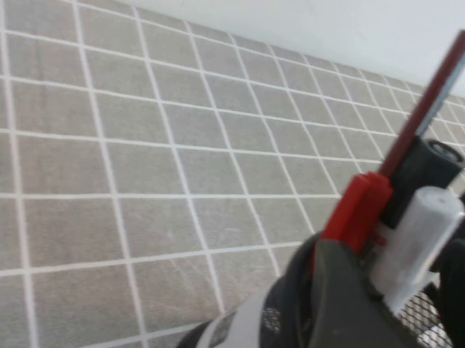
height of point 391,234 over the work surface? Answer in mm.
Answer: 123 millimeters
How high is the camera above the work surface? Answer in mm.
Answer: 203 millimeters
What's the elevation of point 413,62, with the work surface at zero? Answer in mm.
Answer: 27 millimeters
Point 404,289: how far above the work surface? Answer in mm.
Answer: 114 millimeters
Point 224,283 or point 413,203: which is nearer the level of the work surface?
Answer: point 224,283
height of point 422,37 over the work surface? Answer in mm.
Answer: 61 millimeters
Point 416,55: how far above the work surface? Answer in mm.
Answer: 37 millimeters
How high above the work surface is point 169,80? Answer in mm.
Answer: 0 millimeters
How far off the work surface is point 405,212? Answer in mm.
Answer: 132 millimeters
